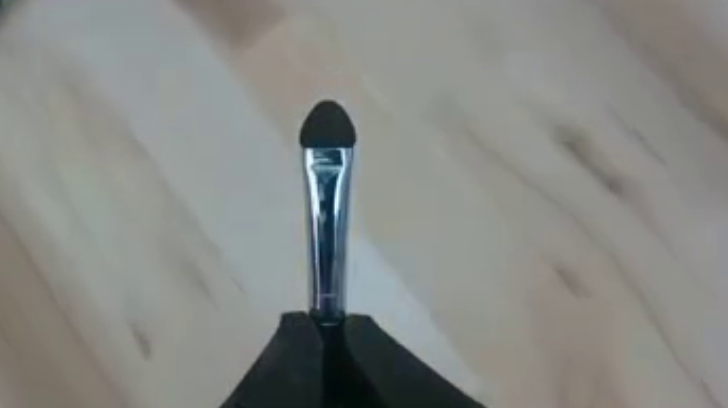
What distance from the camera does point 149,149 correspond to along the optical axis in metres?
0.240

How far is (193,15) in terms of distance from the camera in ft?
0.854

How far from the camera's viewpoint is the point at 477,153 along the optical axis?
9.90 inches

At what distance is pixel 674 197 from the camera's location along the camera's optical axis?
253 mm

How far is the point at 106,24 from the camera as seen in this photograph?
256 millimetres

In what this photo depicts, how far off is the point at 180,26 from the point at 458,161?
116 mm

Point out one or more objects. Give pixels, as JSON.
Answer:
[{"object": "slim makeup brush", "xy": [324, 197]}]

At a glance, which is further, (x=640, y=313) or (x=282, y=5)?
(x=282, y=5)

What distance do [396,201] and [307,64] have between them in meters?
0.062

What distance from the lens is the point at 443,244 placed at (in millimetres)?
239

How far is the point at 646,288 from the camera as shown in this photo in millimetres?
241

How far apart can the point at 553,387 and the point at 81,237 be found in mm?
164

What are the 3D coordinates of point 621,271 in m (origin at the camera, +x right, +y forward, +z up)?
(0.084, 0.242, -0.023)

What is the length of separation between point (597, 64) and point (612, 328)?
98 millimetres

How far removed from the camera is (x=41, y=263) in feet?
0.730

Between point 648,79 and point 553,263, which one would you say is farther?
point 648,79

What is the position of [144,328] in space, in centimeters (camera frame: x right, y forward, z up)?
(-7.2, 21.9, -4.1)
